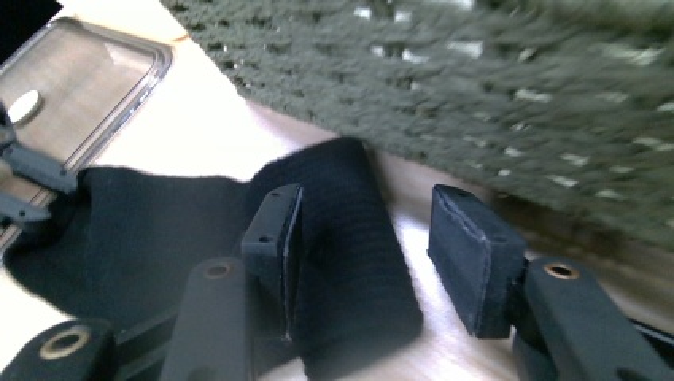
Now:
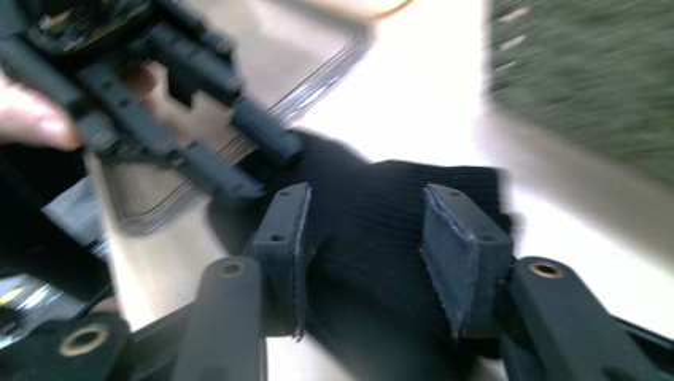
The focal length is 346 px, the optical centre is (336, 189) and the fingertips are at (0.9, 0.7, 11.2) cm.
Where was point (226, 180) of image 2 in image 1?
[9, 209]
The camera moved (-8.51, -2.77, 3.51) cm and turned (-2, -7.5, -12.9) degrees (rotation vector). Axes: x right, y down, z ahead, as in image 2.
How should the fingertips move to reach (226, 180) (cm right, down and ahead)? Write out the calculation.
Same point in image 1: (9, 209)
Lens distortion: small
Without the rotation = (9, 209) rotated by (2, 7.5, 12.9) degrees = (89, 134)
Parallax in x = 89 - 226 = -137 px
Pixels from centre = 89 - 336 = -247 px
Depth = (focal length * move right - pixels from centre * move ahead) / parallax = (346 * (-8.51) - (-247) * 3.51) / (-137) = (-2944.46 - (-866.97)) / (-137) = -2077.49 / (-137) = 15.2 cm
Right of the camera = (x - centre x) * depth / focal length = (226 - 336) * 15.2 / 346 = -4.8 cm
Down from the camera = (y - centre y) * depth / focal length = (180 - 189) * 15.2 / 346 = -0.4 cm
Offset = (right, down, depth) - fingertips = (-4.8, -0.4, 15.2) - (0.9, 0.7, 11.2) = (-5.7, -1.1, 4.0) cm
Between the fingers? no
